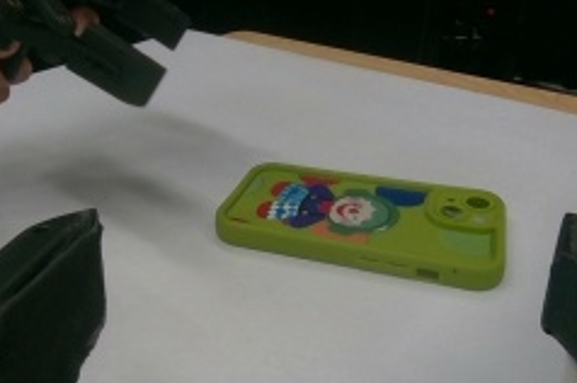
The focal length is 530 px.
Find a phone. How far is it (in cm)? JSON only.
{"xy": [413, 229], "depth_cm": 27.6}
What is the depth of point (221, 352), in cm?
22.5
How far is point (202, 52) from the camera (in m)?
0.600
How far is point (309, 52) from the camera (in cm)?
62.8
